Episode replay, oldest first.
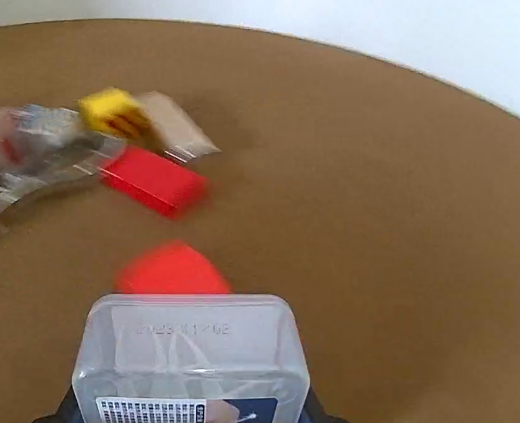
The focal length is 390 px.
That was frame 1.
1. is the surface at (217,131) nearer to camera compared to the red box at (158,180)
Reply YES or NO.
NO
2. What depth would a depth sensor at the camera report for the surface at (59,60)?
410 millimetres
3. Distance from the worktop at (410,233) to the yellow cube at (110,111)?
238 millimetres
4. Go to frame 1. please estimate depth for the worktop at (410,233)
268 millimetres
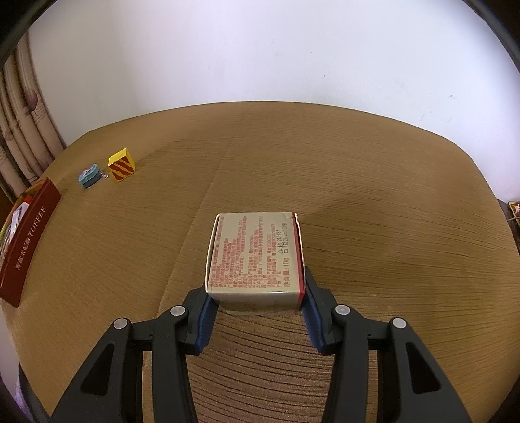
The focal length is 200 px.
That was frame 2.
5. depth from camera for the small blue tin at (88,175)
266 millimetres
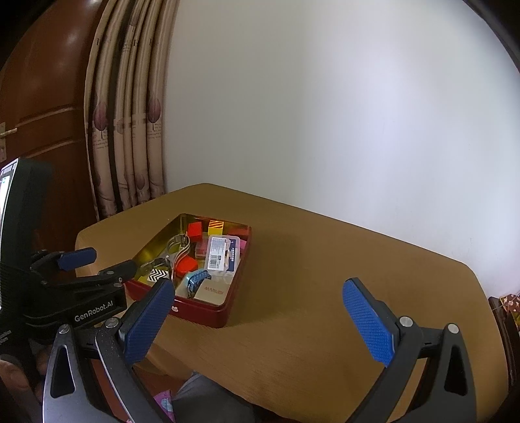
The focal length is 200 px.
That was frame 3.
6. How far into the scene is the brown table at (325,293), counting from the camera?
363 millimetres
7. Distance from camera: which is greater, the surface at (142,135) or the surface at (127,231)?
the surface at (142,135)
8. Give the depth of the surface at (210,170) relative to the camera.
883 millimetres
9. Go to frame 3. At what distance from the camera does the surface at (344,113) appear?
547 millimetres
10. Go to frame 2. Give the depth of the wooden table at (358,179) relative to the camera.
217 millimetres
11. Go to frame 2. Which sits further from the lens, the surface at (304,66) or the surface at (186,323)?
the surface at (304,66)
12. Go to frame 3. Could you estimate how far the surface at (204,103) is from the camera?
781 millimetres
